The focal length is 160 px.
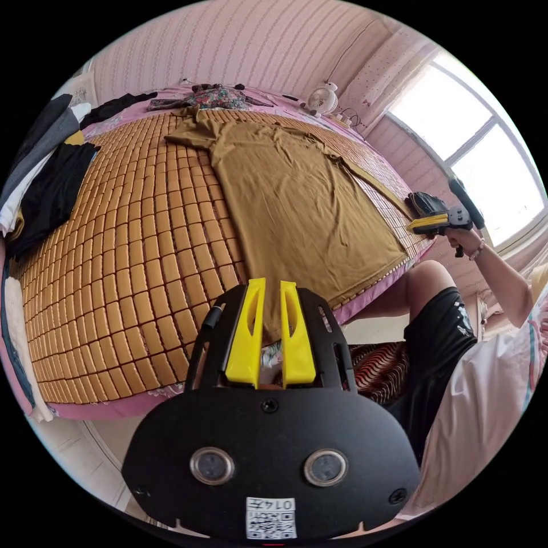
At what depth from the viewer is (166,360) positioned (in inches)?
5.50

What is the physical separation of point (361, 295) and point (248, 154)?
1.260 feet

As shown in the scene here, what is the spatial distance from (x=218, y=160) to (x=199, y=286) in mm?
264

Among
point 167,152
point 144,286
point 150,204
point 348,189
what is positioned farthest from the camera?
point 348,189

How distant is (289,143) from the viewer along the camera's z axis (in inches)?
15.03

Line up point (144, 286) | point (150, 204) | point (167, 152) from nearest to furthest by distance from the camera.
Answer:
point (144, 286) → point (150, 204) → point (167, 152)

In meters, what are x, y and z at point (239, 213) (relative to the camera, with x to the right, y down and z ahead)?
(-0.054, -0.100, 0.228)

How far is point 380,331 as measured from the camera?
0.898 m

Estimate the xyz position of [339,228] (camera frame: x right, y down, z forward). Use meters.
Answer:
(0.127, -0.101, 0.295)

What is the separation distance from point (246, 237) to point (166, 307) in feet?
0.457

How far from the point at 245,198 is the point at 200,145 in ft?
0.640

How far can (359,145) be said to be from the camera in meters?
0.733

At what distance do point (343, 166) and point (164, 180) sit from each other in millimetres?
509

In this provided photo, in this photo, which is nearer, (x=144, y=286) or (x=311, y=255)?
(x=144, y=286)

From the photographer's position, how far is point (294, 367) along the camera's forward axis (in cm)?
6.4

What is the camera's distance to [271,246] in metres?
0.229

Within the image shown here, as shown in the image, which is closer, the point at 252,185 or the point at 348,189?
the point at 252,185

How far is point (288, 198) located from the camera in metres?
0.278

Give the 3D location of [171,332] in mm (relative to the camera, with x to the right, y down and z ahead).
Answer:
(-116, 59, 151)

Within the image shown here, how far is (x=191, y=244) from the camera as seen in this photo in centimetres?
19.1

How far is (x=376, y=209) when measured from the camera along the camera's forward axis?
0.395m

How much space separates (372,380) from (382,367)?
0.157ft

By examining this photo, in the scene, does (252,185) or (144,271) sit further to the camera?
(252,185)
